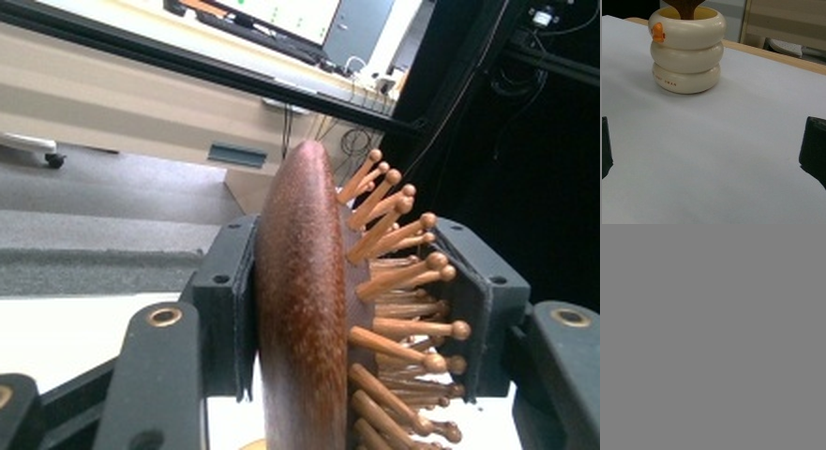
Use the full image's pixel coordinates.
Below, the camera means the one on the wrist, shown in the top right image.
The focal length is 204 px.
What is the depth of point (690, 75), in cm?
27.0
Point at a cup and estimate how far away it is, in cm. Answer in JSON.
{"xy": [685, 50], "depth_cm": 25.0}
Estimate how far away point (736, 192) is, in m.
0.177
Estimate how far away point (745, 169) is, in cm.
19.6
